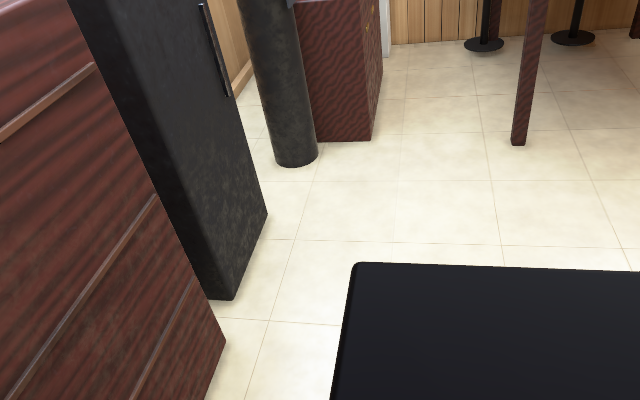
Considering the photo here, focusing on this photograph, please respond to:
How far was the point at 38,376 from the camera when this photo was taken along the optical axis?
888mm

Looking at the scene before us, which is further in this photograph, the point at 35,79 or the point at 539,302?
the point at 35,79

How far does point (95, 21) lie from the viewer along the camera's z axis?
1171 mm

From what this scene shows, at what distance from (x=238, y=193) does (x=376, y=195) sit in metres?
0.726

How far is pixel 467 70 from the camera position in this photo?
3.206 meters

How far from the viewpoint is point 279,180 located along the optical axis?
2499mm

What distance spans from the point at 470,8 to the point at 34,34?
3308 mm

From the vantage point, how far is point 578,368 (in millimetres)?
313

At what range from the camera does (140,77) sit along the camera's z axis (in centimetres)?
126.1

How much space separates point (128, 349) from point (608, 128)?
252.0 centimetres

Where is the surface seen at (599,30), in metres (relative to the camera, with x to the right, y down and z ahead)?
(2.097, -1.272, 3.404)

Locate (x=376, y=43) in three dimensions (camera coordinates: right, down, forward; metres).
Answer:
(0.363, -1.005, 2.915)

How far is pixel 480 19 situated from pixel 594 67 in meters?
0.935

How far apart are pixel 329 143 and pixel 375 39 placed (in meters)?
0.746

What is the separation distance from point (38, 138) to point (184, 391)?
909 millimetres

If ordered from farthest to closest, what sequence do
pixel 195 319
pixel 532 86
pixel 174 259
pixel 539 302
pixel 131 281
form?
pixel 532 86, pixel 195 319, pixel 174 259, pixel 131 281, pixel 539 302

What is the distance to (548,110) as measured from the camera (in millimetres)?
2654

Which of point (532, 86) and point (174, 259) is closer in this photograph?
point (174, 259)

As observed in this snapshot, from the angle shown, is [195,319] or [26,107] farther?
[195,319]

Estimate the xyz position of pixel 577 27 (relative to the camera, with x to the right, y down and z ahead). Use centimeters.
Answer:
(179.7, -120.4, 316.7)

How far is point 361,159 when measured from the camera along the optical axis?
2.541m

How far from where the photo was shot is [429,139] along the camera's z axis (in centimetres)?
259.8

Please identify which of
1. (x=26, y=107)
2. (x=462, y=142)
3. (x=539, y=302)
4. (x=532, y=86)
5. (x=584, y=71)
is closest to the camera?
(x=539, y=302)
